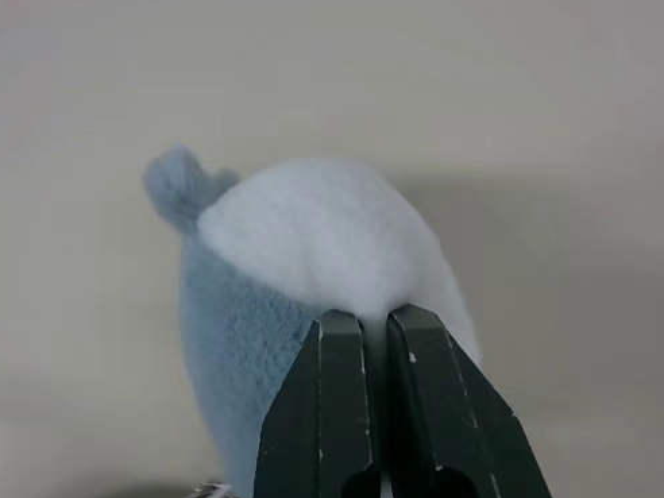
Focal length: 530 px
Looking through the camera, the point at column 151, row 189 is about 5 inches away.
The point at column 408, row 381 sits 3 inches from the camera.
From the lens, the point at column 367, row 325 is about 4 inches away.
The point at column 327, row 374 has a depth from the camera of 3 inches.
